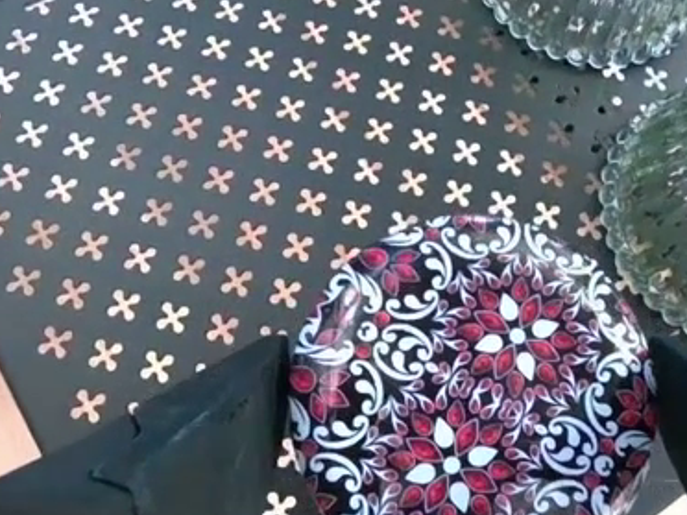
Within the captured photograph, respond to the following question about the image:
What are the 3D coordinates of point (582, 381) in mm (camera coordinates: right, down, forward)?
(37, 19, 89)

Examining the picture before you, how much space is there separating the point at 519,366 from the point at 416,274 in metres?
0.021

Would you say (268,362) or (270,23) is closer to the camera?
(268,362)

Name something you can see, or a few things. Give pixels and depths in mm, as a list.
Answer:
- glossy red-and-black patterned round holder (466, 383): 90 mm
- matt black perforated metal rack (98, 143): 145 mm

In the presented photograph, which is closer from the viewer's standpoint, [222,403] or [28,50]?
[222,403]

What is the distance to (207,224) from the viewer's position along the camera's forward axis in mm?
139

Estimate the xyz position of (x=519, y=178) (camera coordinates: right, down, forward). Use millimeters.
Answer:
(42, -19, 140)

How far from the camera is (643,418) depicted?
0.290ft

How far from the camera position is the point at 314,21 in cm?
15.1

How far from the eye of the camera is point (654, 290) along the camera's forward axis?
0.426 ft

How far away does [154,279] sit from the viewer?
0.448 ft

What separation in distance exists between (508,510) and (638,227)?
2.91 inches

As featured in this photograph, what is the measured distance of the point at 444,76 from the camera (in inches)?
5.77

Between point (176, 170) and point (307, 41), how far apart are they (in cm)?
4.5

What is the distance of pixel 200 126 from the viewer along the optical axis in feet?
0.476

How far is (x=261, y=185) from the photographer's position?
0.141m

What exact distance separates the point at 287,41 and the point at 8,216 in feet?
0.243

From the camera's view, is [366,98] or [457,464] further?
[366,98]
